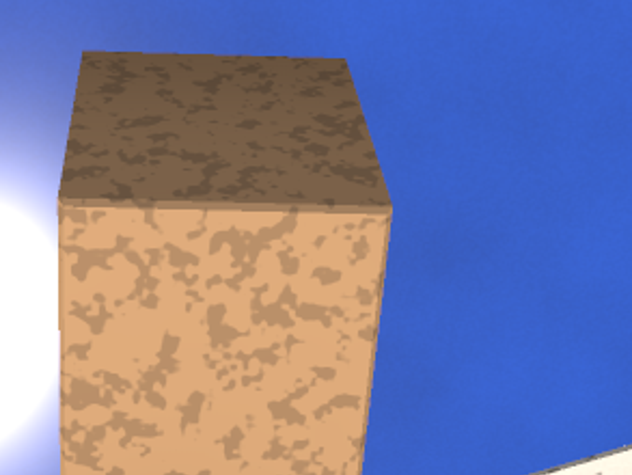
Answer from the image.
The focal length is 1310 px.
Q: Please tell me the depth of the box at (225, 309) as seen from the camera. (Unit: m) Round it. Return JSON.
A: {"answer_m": 0.17}
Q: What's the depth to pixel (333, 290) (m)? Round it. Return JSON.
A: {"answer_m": 0.18}
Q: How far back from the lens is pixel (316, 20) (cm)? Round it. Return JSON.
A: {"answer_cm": 21}
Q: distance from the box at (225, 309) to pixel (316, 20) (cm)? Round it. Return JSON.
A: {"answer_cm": 6}
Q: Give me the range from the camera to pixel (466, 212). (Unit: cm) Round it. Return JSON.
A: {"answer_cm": 23}
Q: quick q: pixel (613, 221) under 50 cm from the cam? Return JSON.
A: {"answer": true}
